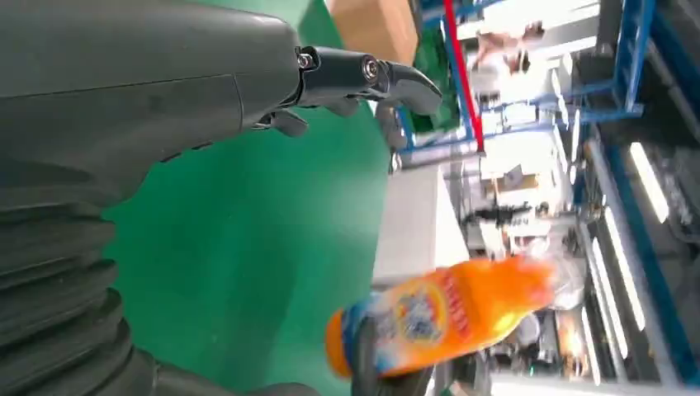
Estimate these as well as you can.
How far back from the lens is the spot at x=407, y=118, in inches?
approx. 119.7 in
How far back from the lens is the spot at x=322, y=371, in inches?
approx. 22.0 in
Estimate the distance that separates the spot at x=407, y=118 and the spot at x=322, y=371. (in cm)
approx. 271.1 cm
